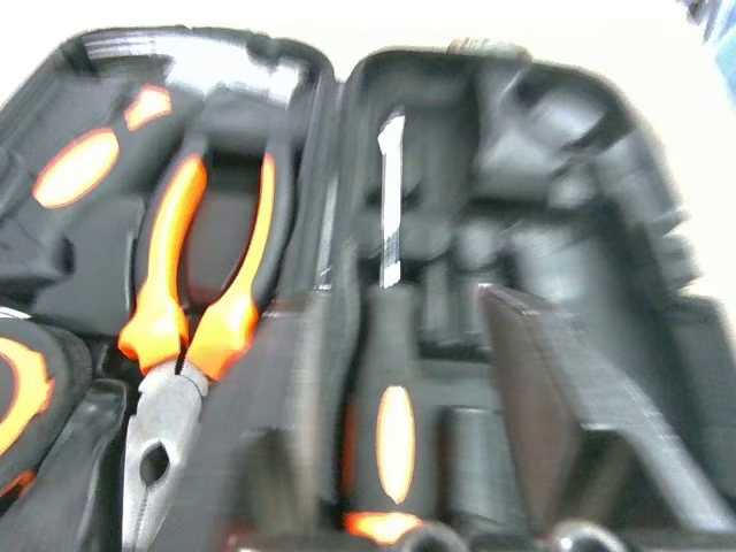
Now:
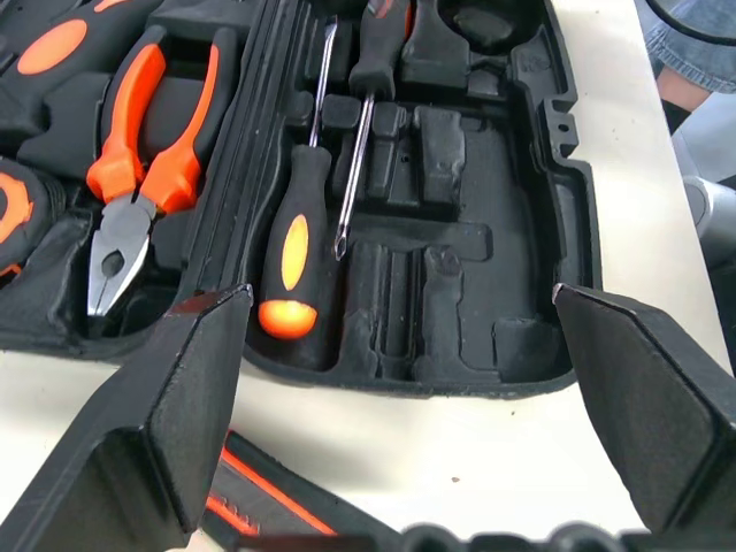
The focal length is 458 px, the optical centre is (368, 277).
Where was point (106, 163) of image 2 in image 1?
[143, 321]
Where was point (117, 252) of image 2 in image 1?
[160, 447]
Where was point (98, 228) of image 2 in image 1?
[134, 412]
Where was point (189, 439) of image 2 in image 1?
on the gripper
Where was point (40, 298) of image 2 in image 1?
[59, 524]
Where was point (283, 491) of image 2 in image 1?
out of view
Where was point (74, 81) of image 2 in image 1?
[102, 209]
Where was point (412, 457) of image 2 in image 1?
out of view
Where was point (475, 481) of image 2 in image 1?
out of view
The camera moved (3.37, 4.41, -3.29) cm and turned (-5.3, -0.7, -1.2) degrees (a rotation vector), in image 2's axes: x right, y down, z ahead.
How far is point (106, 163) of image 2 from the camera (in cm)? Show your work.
Match in image 1: (143, 321)
Lens distortion: small
With the camera's turn undone = (143, 321) rotated by (5.3, 0.7, 1.2) degrees = (150, 274)
Parallax in y = 274 - 163 = 111 px
Pixels from centre = 274 - 277 = -3 px
Depth = (focal length * move down - pixels from centre * move ahead) / parallax = (458 * 4.41 - (-3) * (-3.29)) / 111 = (2019.78 - 9.87) / 111 = 2009.91 / 111 = 18.1 cm
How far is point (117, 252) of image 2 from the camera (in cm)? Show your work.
Match in image 1: (160, 447)
Lens distortion: small
With the camera's turn undone = (160, 447) rotated by (5.3, 0.7, 1.2) degrees = (170, 395)
Parallax in y = 395 - 252 = 143 px
Pixels from centre = 395 - 277 = 118 px
Depth = (focal length * move down - pixels from centre * move ahead) / parallax = (458 * 4.41 - 118 * (-3.29)) / 143 = (2019.78 - (-388.22)) / 143 = 2408 / 143 = 16.8 cm
